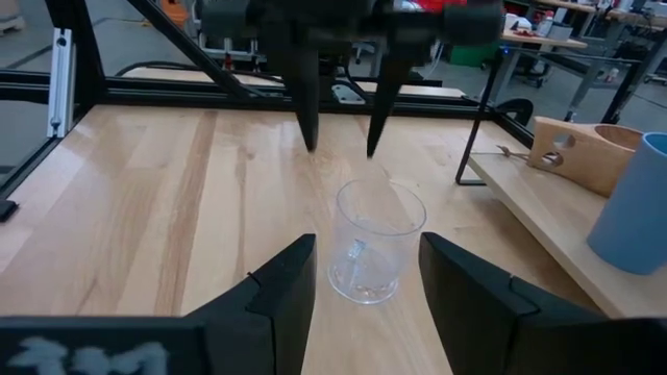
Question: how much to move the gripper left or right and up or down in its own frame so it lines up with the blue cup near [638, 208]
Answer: 23.6 centimetres right, 5.5 centimetres down

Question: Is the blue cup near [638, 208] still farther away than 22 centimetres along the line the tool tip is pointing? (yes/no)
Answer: no

